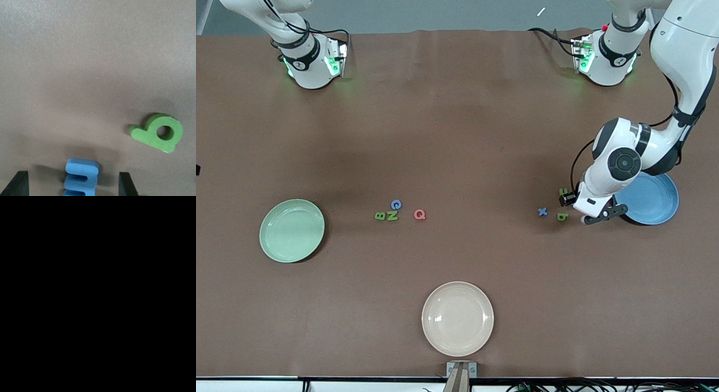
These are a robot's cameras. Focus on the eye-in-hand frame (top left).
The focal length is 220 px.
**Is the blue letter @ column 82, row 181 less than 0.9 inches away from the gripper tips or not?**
Yes

